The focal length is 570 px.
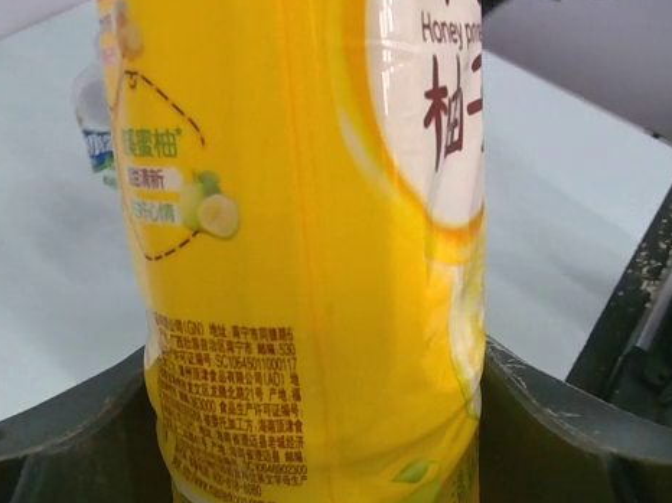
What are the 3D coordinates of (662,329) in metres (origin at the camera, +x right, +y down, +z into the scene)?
(0.292, 0.070, 0.498)

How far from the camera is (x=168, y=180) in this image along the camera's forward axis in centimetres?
7.3

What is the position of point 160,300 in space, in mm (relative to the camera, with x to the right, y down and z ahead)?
(-25, 7, 80)

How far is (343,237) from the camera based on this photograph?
7.2cm

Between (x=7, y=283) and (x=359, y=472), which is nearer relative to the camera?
(x=359, y=472)

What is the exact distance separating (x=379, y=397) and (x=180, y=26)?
2.15 inches

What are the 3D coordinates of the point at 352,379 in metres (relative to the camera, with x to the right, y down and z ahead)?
(0.002, 0.018, 0.077)

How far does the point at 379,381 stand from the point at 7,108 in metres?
0.634

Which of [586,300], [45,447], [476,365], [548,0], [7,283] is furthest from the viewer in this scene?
[548,0]

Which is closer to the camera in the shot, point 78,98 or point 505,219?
point 78,98

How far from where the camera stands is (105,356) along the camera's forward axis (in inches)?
17.07

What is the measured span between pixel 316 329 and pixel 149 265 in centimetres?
2.6

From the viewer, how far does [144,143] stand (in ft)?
0.239

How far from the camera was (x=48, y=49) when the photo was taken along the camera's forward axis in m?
0.648

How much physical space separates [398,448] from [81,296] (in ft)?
1.442

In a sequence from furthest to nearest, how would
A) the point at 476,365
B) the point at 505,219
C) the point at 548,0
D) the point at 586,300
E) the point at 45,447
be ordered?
the point at 548,0 → the point at 505,219 → the point at 586,300 → the point at 476,365 → the point at 45,447

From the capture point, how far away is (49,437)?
2.94 inches

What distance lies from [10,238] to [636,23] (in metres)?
0.733

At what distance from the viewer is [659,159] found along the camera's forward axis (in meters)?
0.660

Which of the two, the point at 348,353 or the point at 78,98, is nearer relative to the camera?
the point at 348,353

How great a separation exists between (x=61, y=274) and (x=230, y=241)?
457mm

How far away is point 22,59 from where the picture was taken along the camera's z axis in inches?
24.88

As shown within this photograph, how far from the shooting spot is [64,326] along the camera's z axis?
445 mm
